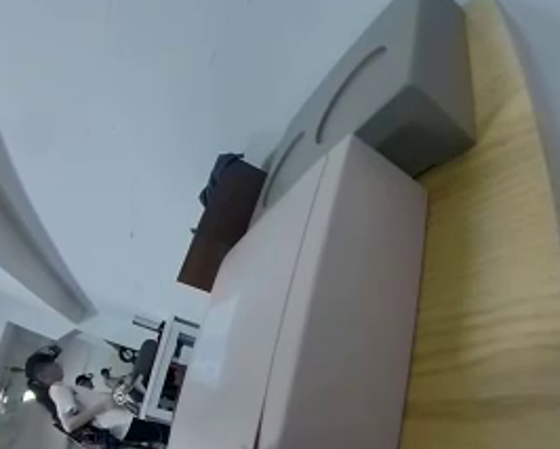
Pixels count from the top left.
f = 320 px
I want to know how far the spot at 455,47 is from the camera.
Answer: 18.2 cm
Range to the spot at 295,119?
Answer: 38.2 cm
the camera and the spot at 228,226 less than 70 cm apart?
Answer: yes
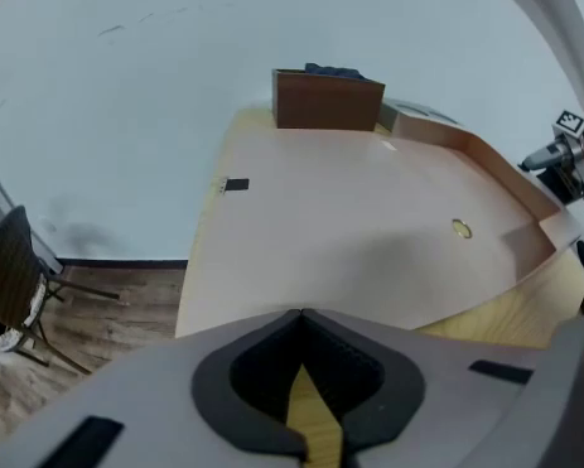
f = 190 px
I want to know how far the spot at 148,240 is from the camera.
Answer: 75.3 cm
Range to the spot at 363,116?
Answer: 31.7 cm
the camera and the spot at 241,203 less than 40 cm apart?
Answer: yes
